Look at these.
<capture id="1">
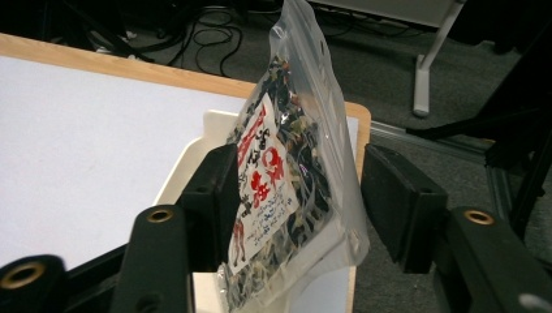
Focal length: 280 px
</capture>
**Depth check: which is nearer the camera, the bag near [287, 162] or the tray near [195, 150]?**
the bag

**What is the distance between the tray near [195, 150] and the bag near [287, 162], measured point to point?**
7.0 inches

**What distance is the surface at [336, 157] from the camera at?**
4.5 inches

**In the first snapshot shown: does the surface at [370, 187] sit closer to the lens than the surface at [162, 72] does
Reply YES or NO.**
YES

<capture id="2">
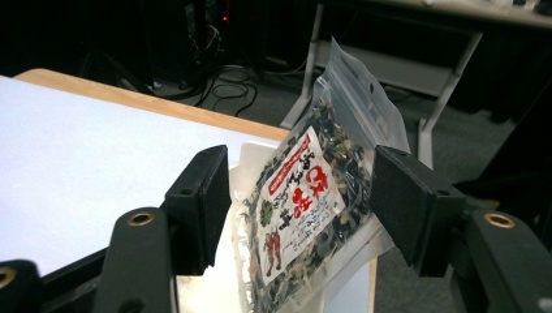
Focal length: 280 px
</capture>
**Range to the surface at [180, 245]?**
2.9 inches

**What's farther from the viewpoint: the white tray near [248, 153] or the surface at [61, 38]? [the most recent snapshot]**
the surface at [61, 38]

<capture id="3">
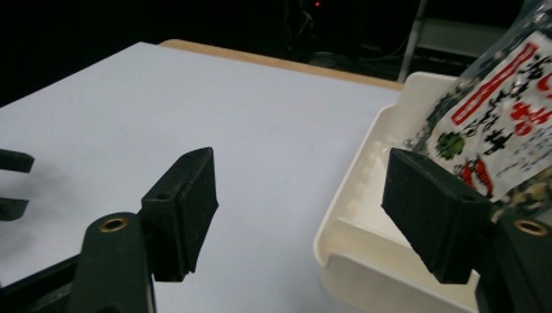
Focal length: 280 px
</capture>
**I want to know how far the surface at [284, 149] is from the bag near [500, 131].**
8.6 inches

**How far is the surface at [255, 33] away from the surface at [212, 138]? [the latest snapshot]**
51.3 inches

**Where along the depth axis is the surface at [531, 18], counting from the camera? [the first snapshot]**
58.4 inches

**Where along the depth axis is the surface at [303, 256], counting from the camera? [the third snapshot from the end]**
5.9 inches

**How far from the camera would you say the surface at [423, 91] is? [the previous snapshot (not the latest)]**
58.5 inches

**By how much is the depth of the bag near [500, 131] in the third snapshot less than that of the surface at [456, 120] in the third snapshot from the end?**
43.5 inches

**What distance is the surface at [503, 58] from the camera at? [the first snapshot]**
63.5 inches

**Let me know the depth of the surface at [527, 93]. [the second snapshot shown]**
63.2 inches

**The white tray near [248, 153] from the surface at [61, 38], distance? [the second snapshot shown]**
57.1 inches

